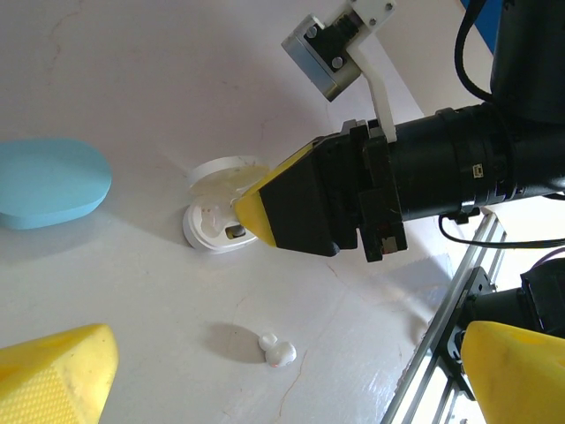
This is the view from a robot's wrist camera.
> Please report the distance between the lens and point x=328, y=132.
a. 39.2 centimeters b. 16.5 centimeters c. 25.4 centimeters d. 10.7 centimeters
a.
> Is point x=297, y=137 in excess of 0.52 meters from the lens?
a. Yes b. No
b.
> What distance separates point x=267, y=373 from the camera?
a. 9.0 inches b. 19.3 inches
a.
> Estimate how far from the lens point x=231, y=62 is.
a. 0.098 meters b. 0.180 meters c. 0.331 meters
c.
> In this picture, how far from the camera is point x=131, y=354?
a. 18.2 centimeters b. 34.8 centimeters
a.
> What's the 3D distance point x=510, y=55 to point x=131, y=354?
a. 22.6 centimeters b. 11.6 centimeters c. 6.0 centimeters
a.
